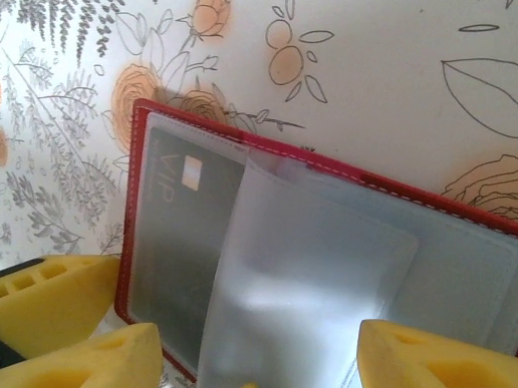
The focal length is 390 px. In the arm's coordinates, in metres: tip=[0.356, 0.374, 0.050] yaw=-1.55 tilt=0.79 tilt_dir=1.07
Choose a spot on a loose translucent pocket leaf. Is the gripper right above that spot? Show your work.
Loose translucent pocket leaf: pixel (312, 281)
Going straight down, the gripper lands at: (316, 308)
Gap right in the picture: about -0.001 m
Gap up in the picture: about 0.008 m
Picture right, in the arm's axes = (cos(yaw), sin(yaw)) = (cos(-1.55), sin(-1.55)) = (0.021, -1.000)
Picture up, in the arm's axes = (-sin(yaw), cos(yaw)) = (1.000, 0.021)
Move = gap right * picture right + gap up * picture up = -0.001 * (0.021, -1.000) + 0.008 * (1.000, 0.021) = (0.008, 0.001) m
New position = tip + move = (0.356, 0.374) + (0.008, 0.001) = (0.364, 0.375) m
Distance to move = sqrt(0.008^2 + 0.001^2) = 0.008 m
Lined up (within 0.02 m)? 0.008 < 0.02, so yes
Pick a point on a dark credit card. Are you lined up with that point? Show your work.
Dark credit card: pixel (172, 231)
Going straight down, the gripper lands at: (316, 308)
Gap right in the picture: about -0.071 m
Gap up in the picture: about 0.014 m
Picture right, in the arm's axes = (cos(yaw), sin(yaw)) = (cos(-1.55), sin(-1.55)) = (0.021, -1.000)
Picture up, in the arm's axes = (-sin(yaw), cos(yaw)) = (1.000, 0.021)
Move = gap right * picture right + gap up * picture up = -0.071 * (0.021, -1.000) + 0.014 * (1.000, 0.021) = (0.013, 0.071) m
New position = tip + move = (0.356, 0.374) + (0.013, 0.071) = (0.369, 0.445) m
Distance to move = sqrt(0.013^2 + 0.071^2) = 0.072 m
Lined up (within 0.02 m)? 0.072 >= 0.02, so no
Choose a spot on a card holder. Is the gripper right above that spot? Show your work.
Card holder: pixel (137, 211)
Going straight down, the gripper lands at: (316, 308)
Gap right in the picture: about -0.095 m
Gap up in the picture: about 0.021 m
Picture right, in the arm's axes = (cos(yaw), sin(yaw)) = (cos(-1.55), sin(-1.55)) = (0.021, -1.000)
Picture up, in the arm's axes = (-sin(yaw), cos(yaw)) = (1.000, 0.021)
Move = gap right * picture right + gap up * picture up = -0.095 * (0.021, -1.000) + 0.021 * (1.000, 0.021) = (0.019, 0.095) m
New position = tip + move = (0.356, 0.374) + (0.019, 0.095) = (0.375, 0.469) m
Distance to move = sqrt(0.019^2 + 0.095^2) = 0.097 m
Lined up (within 0.02 m)? 0.097 >= 0.02, so no
